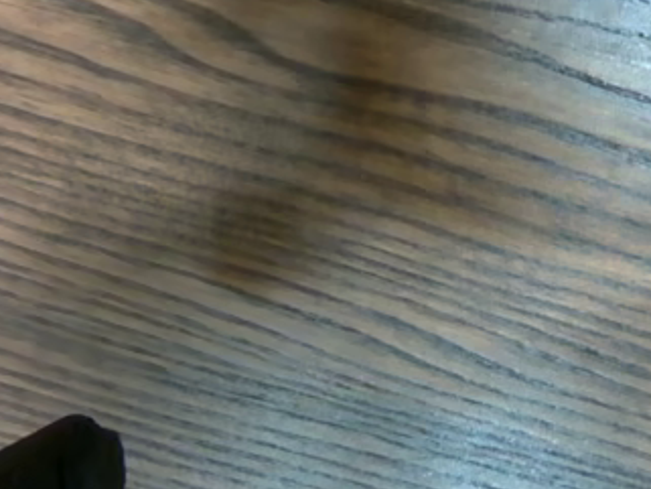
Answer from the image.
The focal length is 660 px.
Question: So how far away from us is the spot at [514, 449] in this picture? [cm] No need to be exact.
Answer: 13 cm or so.

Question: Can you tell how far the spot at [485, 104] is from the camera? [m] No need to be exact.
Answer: 0.11 m or so.

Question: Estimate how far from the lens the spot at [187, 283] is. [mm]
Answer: Roughly 130 mm.

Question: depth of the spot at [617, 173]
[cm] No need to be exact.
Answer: Its depth is about 11 cm.

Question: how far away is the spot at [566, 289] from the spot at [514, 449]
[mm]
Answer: 34 mm

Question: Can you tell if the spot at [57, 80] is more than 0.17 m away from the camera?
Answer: no

